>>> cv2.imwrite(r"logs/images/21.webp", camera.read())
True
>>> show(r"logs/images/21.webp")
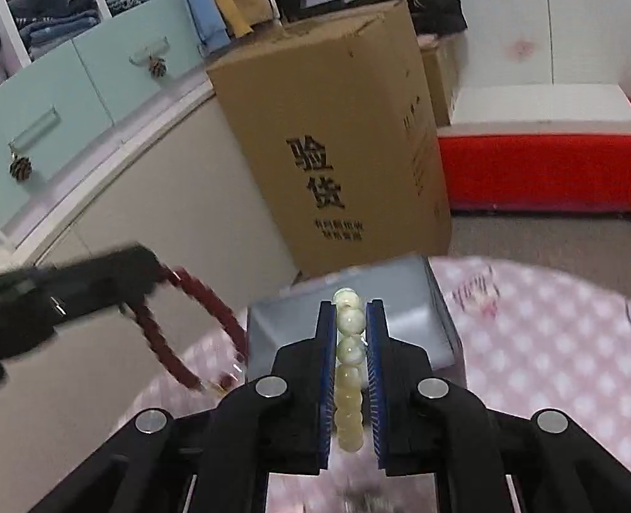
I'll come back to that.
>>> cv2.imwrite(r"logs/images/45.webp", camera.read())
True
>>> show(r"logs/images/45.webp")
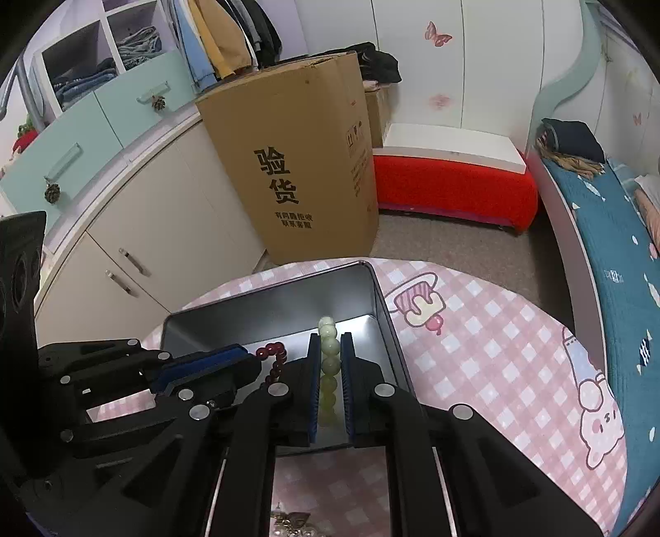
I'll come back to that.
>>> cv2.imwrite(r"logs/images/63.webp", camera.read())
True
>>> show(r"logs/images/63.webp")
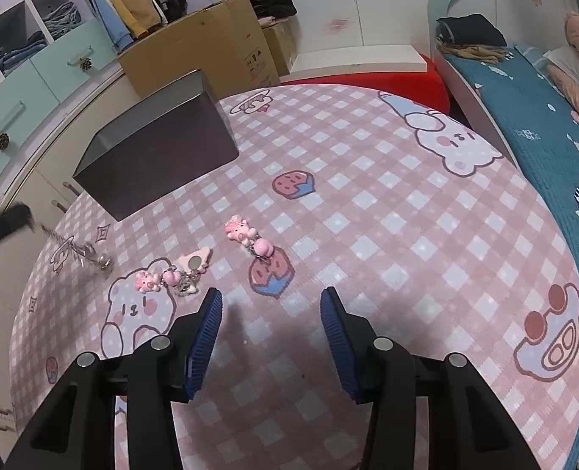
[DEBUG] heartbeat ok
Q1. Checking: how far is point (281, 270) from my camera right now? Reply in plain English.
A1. Roughly 5.8 inches.

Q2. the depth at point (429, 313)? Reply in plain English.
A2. Depth: 4.4 inches.

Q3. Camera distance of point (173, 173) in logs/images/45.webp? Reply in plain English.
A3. Depth: 24.4 inches.

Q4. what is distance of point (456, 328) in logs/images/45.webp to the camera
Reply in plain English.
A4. 6.9 inches, roughly.

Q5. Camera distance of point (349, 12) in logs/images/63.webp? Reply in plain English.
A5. Around 37.1 inches.

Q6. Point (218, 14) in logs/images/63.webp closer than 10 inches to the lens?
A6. no

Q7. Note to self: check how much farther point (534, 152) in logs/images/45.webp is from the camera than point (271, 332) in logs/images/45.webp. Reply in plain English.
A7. 25.2 inches more distance.

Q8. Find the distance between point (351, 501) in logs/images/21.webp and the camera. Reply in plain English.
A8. The depth is 9.2 inches.

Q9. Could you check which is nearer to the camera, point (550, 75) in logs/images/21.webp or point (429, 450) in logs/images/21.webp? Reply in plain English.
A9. Point (429, 450) in logs/images/21.webp, I think.

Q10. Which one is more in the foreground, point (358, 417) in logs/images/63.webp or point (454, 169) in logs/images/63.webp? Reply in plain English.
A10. The nearer one is point (358, 417) in logs/images/63.webp.

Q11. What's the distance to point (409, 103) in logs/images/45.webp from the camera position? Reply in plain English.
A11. The camera is 39.7 inches from point (409, 103) in logs/images/45.webp.

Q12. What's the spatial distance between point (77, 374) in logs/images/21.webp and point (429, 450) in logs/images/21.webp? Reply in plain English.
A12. Just about 32.3 inches.

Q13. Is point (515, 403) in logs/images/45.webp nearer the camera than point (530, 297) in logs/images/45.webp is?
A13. yes

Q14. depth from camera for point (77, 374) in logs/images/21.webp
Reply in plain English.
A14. Maybe 26.5 inches.

